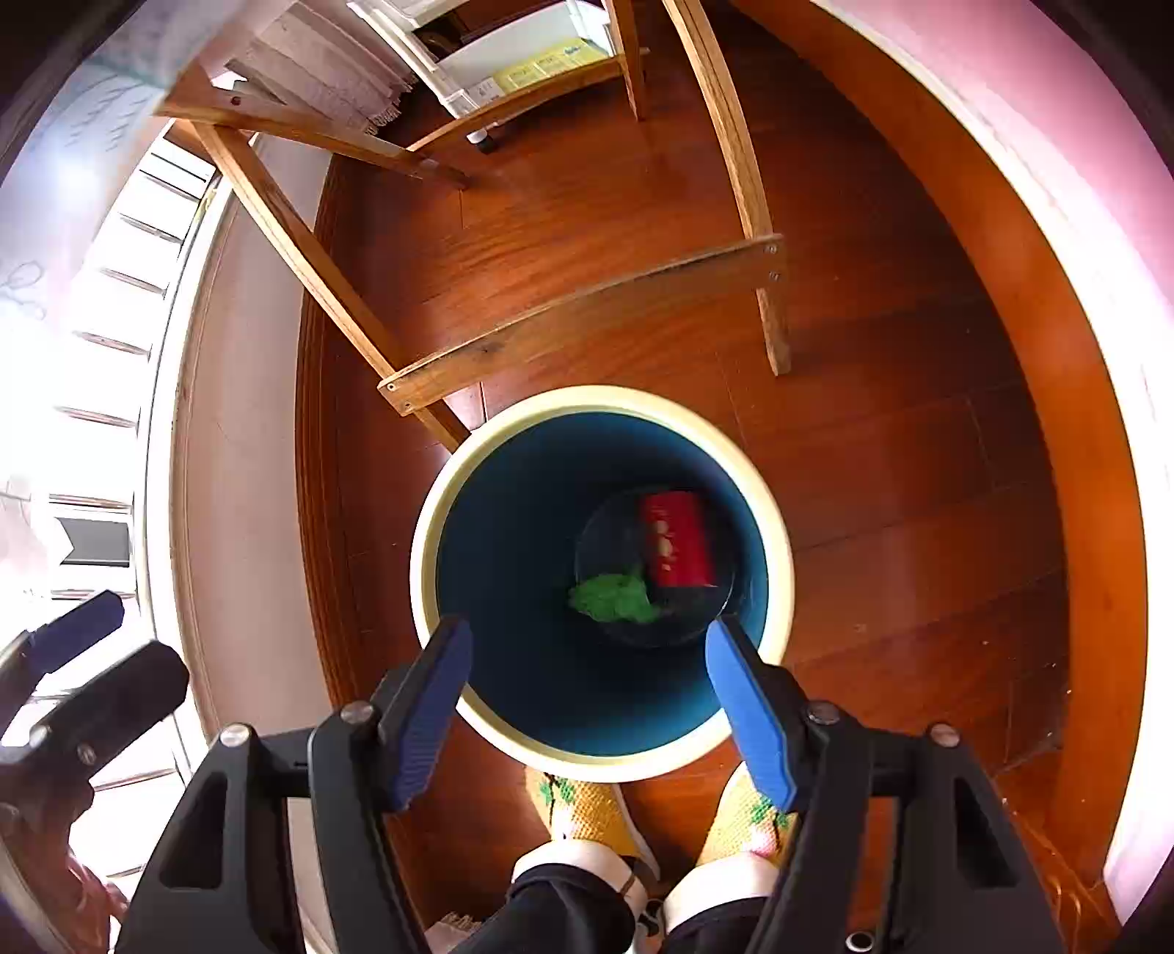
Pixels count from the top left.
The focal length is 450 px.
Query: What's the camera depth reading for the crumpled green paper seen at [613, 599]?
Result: That's 45.5 centimeters.
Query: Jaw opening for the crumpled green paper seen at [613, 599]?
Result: Something like 5.2 centimeters.
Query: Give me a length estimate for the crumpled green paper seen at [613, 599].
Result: It comes to about 8.3 centimeters.
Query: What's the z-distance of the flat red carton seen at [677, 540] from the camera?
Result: Close to 43.9 centimeters.
